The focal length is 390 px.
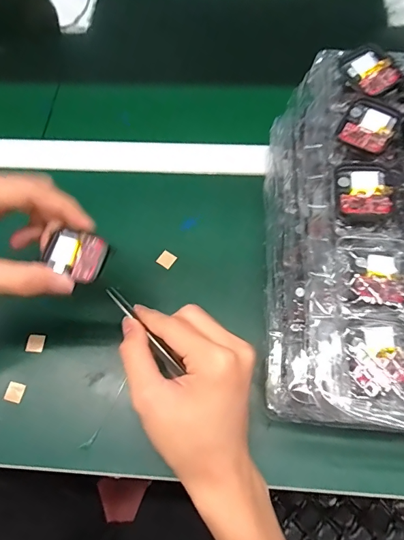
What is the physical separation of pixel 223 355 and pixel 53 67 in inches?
54.74

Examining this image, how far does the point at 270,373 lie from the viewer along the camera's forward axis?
29.8 cm

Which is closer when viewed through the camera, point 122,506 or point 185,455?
point 185,455

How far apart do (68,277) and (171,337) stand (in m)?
0.082

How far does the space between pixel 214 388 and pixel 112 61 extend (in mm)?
1467

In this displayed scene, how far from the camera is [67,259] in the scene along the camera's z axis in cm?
28.0

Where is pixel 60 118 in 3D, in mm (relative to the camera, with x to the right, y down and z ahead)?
(-174, -187, 490)

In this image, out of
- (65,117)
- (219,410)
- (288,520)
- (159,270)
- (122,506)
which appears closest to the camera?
(219,410)

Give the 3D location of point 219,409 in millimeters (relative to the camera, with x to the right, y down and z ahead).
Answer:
(11, 90, 252)

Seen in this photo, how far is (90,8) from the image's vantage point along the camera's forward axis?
4.134ft

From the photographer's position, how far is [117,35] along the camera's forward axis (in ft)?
4.516

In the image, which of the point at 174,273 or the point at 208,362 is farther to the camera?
the point at 174,273

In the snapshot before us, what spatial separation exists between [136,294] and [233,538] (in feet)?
0.709

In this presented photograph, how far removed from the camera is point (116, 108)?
1.637 feet

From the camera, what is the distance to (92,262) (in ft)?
0.917

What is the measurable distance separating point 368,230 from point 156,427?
0.192 m

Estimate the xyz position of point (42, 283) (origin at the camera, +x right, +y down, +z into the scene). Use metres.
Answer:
(-0.108, 0.009, 0.267)

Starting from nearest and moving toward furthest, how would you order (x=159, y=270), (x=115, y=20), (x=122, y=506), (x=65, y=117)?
(x=159, y=270), (x=65, y=117), (x=122, y=506), (x=115, y=20)

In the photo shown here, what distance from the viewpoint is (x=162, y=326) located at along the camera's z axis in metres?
0.284

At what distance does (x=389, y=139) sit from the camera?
0.898 feet

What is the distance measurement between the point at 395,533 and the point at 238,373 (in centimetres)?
84.5

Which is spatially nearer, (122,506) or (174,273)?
(174,273)

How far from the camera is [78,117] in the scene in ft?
1.615
